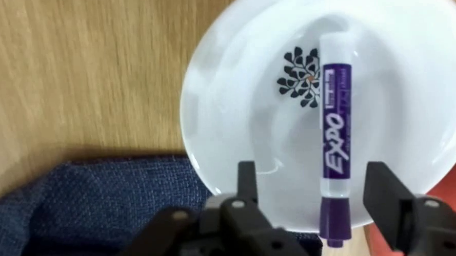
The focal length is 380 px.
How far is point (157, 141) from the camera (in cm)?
26.3
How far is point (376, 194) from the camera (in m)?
0.154
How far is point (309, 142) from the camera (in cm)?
24.0
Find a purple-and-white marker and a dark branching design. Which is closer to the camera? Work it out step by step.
Purple-and-white marker: at (335, 48), depth ≈ 18.8 cm
Dark branching design: at (298, 85), depth ≈ 23.2 cm
Compare the depths: 18.8 < 23.2
Closer to the camera: purple-and-white marker
